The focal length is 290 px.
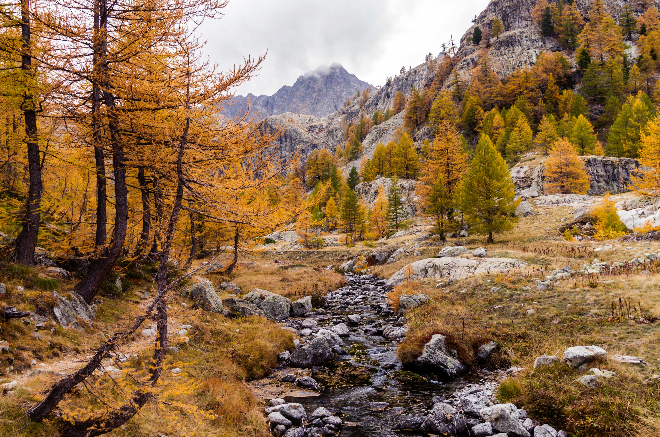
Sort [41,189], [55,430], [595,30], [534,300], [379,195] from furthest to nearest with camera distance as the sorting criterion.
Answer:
[595,30] → [379,195] → [534,300] → [41,189] → [55,430]

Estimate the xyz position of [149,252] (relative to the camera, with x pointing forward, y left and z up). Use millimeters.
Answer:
(10164, 6397, -1206)

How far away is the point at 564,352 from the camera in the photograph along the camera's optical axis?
7.15 m

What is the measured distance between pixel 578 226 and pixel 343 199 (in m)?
30.0

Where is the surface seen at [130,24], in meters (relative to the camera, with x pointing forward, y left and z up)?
(8.31, 5.77, 5.63)

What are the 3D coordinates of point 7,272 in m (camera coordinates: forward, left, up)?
(7.96, 8.92, -1.50)

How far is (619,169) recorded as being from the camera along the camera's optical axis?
4141 centimetres

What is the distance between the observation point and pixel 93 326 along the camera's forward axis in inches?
335

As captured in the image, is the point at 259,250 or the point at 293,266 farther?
the point at 293,266

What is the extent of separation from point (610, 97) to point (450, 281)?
230ft

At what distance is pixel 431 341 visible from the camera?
10094 mm

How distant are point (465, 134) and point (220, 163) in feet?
254

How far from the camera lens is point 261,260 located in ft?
140

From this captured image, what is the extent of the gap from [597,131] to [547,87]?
17.5 metres

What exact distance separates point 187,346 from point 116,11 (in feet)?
34.2

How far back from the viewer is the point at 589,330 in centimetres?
861

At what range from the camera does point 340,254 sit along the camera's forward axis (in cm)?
4116

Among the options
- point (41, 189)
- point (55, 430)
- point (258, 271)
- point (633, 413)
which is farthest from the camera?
point (258, 271)

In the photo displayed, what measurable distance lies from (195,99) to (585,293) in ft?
46.8

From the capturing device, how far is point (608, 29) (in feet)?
240

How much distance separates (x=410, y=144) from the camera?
6419 centimetres
